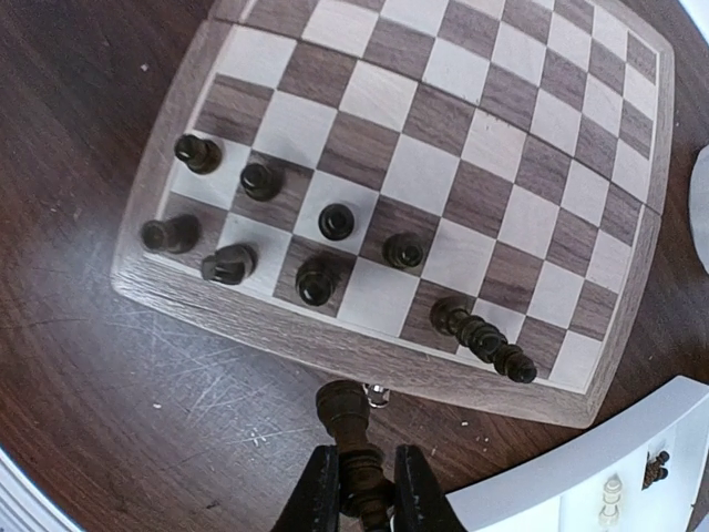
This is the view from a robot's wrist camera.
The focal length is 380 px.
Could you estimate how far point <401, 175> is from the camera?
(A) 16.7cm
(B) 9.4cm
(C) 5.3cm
A
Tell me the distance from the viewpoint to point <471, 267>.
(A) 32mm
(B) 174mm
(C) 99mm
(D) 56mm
B
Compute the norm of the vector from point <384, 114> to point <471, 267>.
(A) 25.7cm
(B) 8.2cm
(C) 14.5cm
B
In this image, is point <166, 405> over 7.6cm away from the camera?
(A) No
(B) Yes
B
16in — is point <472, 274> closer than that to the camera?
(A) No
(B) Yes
B
